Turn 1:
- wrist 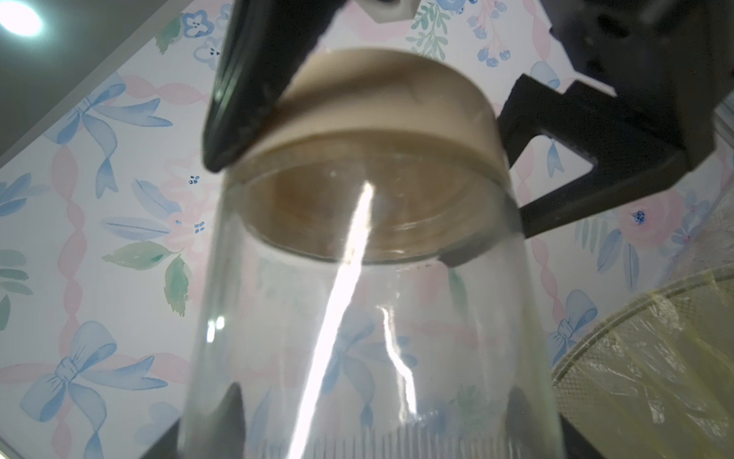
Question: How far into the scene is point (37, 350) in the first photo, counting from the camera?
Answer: 20.3 inches

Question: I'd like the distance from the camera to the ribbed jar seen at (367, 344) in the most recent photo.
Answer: 2.5 inches

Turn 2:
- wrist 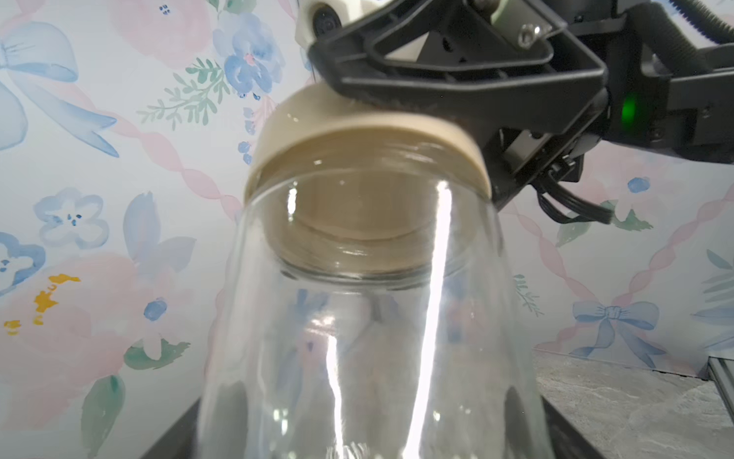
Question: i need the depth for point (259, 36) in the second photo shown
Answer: 24.4 inches

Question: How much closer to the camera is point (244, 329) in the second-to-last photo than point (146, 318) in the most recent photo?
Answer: 16.7 inches

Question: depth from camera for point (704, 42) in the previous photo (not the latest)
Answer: 2.4 inches

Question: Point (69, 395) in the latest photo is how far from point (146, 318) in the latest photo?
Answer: 4.2 inches

